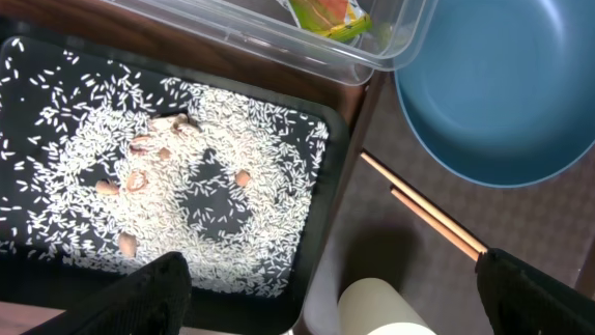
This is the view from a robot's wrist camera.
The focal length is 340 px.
If the centre marker had to be moved to sit on the dark-blue bowl located at (511, 82), should the marker go left or right?
[A] right
[B] left
[A]
When the dark-blue bowl located at (511, 82) is dragged toward the photo's centre, which side of it leads, right or left?
[A] right
[B] left
[B]
If we cropped this photo down to only its left half, would the part of the shallow black tray located at (34, 283) still be in it?
[A] yes
[B] no
[A]
Which half of the picture (right or left) would you mask so that the part of the shallow black tray located at (34, 283) stays visible?
[A] right
[B] left
[A]
